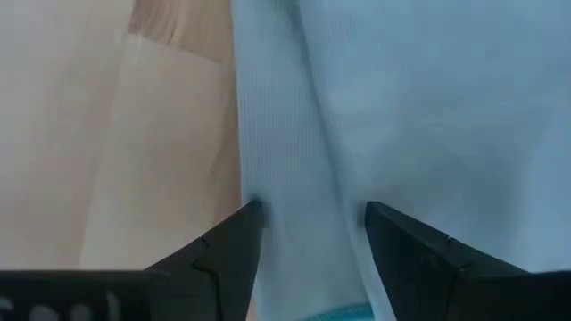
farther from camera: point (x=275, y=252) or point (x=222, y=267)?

Point (x=275, y=252) is the more distant one.

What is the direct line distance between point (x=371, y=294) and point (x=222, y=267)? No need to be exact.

Best guess: 3 inches.

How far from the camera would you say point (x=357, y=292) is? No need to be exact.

Around 5 inches.

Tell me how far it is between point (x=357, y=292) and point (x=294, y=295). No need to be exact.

1 inch or so.

